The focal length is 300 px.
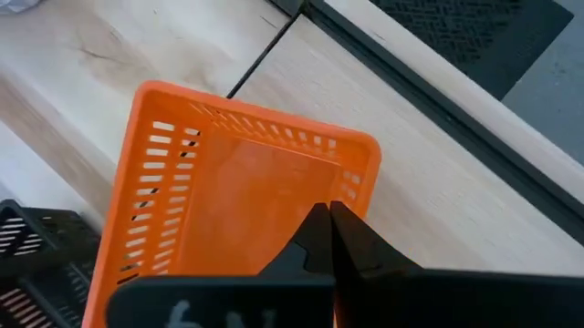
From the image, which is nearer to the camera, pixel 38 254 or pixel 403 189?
pixel 403 189

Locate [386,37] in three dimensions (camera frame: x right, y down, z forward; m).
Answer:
(0.058, -0.078, 0.180)

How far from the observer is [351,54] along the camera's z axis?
0.17 meters

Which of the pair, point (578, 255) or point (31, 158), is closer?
point (578, 255)

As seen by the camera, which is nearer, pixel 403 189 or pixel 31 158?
pixel 403 189

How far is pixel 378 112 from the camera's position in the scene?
0.553ft

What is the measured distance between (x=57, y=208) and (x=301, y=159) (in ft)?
0.76

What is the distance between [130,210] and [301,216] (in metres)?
0.09

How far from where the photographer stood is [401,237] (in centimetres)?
16.9

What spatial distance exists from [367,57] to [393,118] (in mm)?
39

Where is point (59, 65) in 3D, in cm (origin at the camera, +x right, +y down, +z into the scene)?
(-19.9, -8.6, 25.1)

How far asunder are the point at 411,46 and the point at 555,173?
109 mm

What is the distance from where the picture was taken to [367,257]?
0.07 m

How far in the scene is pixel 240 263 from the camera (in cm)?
17.6

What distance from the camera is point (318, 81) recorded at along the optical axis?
172 mm

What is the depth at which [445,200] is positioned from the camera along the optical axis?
0.17 meters

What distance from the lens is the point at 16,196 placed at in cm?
26.3

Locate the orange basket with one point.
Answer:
[351, 186]
